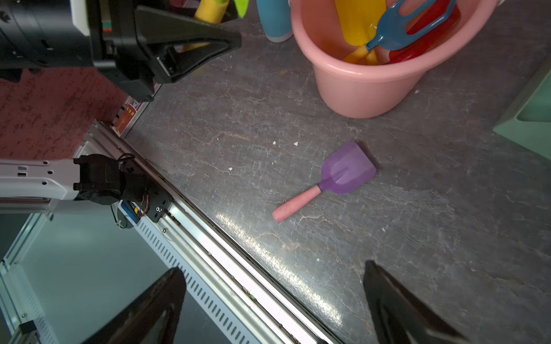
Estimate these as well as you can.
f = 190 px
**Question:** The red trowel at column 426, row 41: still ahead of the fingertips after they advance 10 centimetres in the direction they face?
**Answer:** Yes

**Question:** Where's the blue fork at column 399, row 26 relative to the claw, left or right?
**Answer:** right

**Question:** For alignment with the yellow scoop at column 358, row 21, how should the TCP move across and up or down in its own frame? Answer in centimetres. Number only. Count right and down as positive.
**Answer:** (14.3, -15.0)

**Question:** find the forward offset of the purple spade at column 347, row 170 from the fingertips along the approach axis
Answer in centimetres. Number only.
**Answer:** 25.9

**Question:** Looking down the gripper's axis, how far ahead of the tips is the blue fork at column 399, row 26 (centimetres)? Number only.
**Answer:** 28.5

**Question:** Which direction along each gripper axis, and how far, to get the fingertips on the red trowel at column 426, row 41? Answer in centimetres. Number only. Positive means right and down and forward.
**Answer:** (21.0, -11.5, 25.0)

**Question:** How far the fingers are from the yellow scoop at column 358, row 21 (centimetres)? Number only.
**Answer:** 39.3

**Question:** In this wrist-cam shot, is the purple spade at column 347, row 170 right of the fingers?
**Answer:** Yes

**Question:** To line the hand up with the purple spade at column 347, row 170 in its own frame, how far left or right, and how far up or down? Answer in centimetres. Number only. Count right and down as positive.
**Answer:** (13.8, 7.5)

